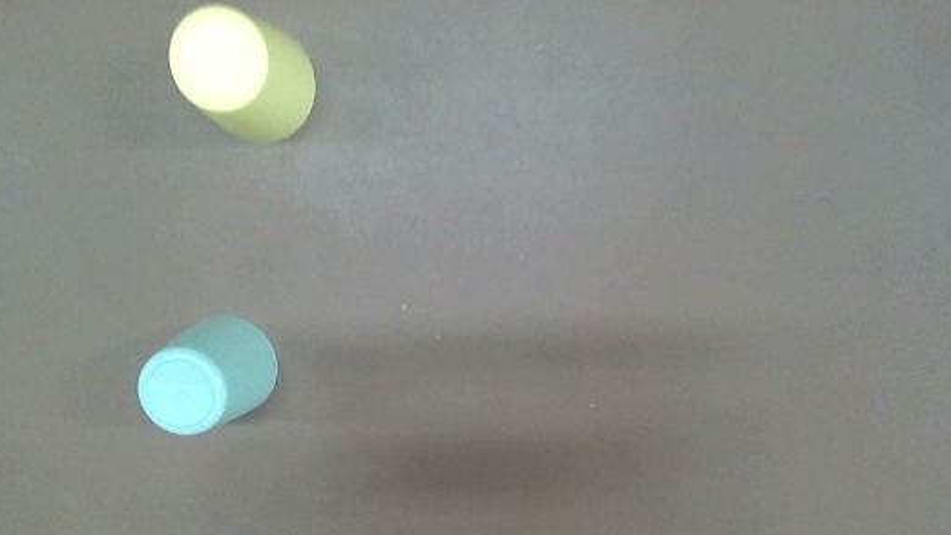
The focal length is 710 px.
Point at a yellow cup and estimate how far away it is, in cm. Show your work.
Position in the image: (236, 64)
Edges: (218, 120), (266, 24)
Apparent size = sqrt((266 - 218)^2 + (120 - 24)^2) = 107 px
Physical size: about 6.2 cm
Depth = focal length * physical size / apparent size = 710 * 6.2 / 107 = 41.1 cm
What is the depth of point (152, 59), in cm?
47.4
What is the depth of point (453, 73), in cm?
47.3
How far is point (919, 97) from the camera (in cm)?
47.2
